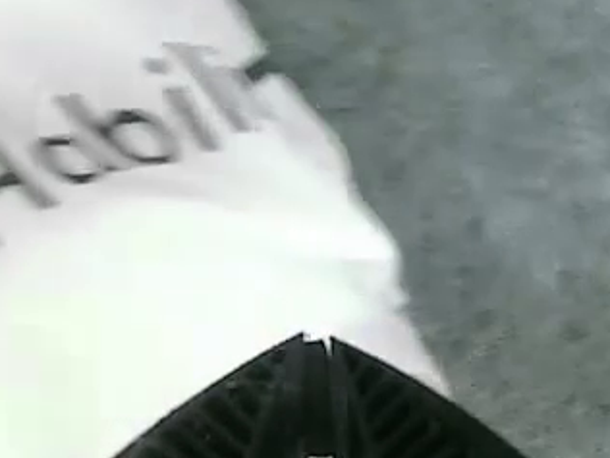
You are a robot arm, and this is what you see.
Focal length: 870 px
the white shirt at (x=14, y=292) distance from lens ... 162 mm
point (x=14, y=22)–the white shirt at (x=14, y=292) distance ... 50 mm
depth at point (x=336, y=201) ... 184 mm
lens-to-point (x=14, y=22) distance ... 166 mm
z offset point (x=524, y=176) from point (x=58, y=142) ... 26 mm
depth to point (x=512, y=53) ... 183 mm
